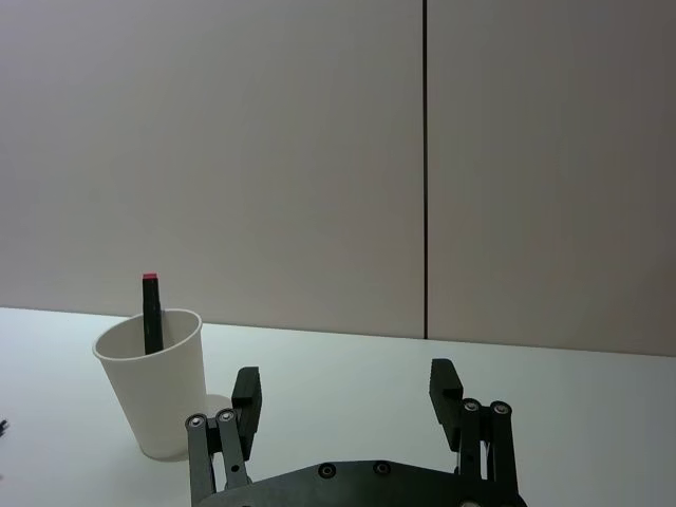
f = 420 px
Could you tell me how far apart the spot at (x=208, y=455) and the spot at (x=321, y=398) really are, in metres?
0.303
In this picture, how far from the camera is the spot at (x=521, y=80), in metres?
0.394
Do you think the spot at (x=108, y=214) or the spot at (x=321, y=398) is closer to the camera?
spot at (x=321, y=398)
Judging by depth only, is the spot at (x=367, y=300) nearer to the viewer than the spot at (x=208, y=455)?
no
Tell me the distance between the spot at (x=521, y=80) and the spot at (x=108, y=214). Use metres.
0.539
